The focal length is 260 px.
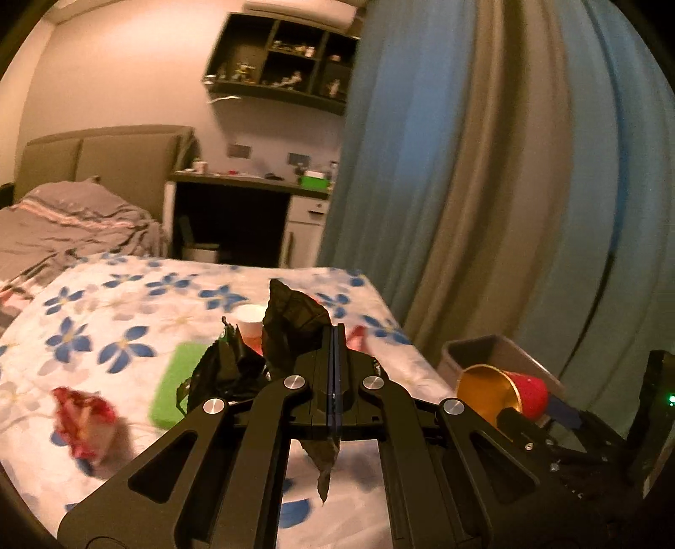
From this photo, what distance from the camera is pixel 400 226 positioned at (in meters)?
0.767

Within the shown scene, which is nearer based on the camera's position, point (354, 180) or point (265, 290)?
point (265, 290)

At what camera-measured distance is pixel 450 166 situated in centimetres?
57.5

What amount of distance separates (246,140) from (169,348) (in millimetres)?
1747

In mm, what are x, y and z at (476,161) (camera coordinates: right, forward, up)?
(317, 472, 241)

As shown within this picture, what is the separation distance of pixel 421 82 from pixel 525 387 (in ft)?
3.005

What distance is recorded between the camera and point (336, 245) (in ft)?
4.162

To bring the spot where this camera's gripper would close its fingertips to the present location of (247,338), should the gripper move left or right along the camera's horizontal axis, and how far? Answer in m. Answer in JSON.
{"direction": "left", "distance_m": 0.107}

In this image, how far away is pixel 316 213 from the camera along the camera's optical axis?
143.4cm

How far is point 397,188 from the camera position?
804 millimetres

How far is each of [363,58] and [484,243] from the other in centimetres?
133.2

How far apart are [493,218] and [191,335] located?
647mm

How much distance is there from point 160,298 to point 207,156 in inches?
62.22

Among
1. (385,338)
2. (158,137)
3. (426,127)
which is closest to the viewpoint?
(385,338)

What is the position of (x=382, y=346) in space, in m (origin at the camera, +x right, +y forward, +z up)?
(0.087, 0.446, -0.138)

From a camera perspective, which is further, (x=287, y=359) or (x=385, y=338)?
(x=385, y=338)

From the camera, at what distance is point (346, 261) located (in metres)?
1.137

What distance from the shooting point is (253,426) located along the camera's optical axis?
0.058 m

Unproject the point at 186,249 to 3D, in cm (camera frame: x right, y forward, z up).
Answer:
(-92.4, 141.4, 12.8)

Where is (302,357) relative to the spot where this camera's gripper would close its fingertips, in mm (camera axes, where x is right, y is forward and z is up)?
(-12, -34, 0)

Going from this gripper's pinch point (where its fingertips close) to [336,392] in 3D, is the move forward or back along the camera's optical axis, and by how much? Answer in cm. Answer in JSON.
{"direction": "back", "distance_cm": 5.4}

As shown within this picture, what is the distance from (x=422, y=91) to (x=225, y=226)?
4.501ft

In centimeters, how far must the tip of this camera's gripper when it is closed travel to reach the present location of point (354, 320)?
39.1

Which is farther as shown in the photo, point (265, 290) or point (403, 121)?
point (403, 121)

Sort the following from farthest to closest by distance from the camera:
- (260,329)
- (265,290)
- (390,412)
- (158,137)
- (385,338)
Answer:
1. (158,137)
2. (265,290)
3. (385,338)
4. (260,329)
5. (390,412)

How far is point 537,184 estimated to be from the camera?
388mm

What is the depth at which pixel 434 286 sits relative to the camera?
2.007ft
